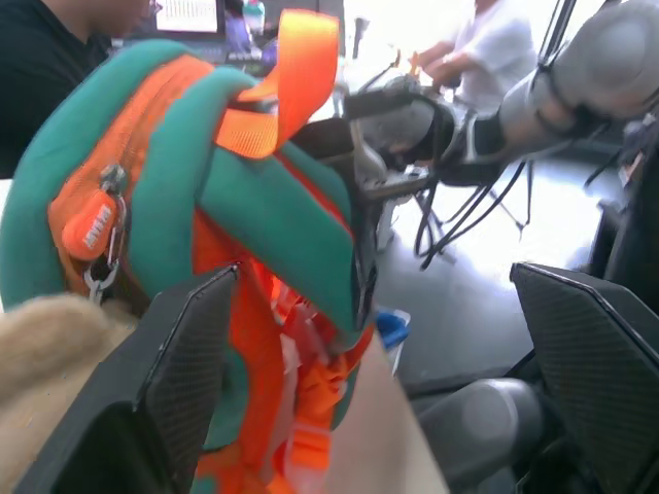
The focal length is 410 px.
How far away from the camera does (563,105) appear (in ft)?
0.998

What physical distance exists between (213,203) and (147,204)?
0.020 metres

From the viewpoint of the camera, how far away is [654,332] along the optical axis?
64mm

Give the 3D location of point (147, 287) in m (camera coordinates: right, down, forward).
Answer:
(-0.055, 0.012, 0.124)

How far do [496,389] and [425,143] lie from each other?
292mm

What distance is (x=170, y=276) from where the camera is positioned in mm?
124

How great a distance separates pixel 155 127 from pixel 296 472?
187 mm

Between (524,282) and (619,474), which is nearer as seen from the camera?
(619,474)

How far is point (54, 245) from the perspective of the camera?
0.416ft

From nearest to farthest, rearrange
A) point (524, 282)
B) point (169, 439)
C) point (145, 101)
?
point (169, 439) → point (524, 282) → point (145, 101)

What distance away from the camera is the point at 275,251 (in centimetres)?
14.4

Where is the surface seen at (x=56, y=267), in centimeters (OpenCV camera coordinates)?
(-8.6, 0.6, 12.7)

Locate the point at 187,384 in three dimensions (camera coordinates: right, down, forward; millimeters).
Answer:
(-24, 23, 69)

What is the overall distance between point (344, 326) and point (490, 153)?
261 mm

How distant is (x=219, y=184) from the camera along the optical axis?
0.131m

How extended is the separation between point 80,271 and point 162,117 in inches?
2.24

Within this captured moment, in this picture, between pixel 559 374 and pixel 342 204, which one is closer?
pixel 559 374

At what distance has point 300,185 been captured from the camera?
0.487ft

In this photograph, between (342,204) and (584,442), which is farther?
(342,204)

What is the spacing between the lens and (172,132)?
13.3 centimetres

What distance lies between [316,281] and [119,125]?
0.293 feet

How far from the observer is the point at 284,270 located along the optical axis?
5.91 inches

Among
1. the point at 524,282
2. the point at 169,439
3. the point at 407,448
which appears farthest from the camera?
the point at 407,448
